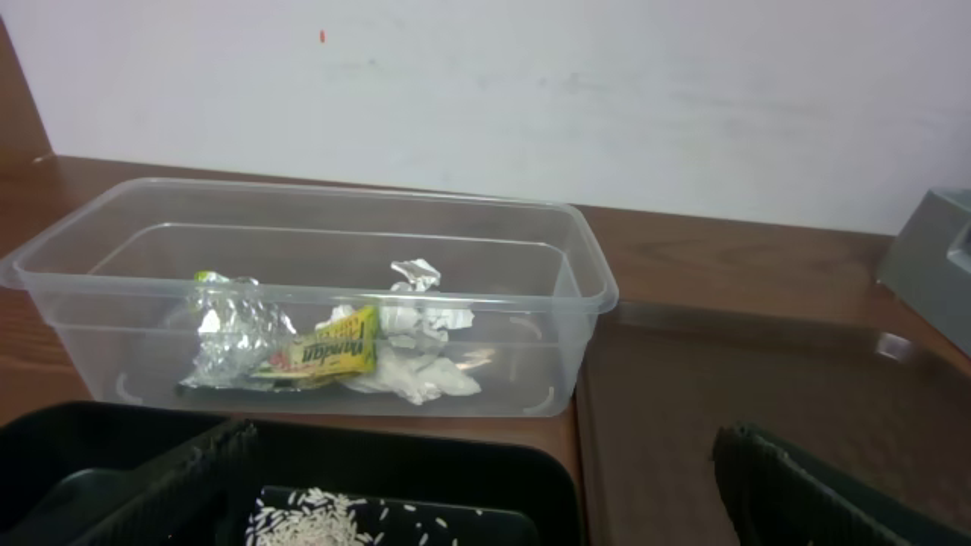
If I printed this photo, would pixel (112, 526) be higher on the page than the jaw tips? no
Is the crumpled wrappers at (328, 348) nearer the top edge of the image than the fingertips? yes
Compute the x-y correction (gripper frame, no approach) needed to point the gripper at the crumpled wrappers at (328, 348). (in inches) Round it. 4 in to the left, then 3 in down
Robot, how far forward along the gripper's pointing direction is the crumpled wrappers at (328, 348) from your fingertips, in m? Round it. about 0.16 m
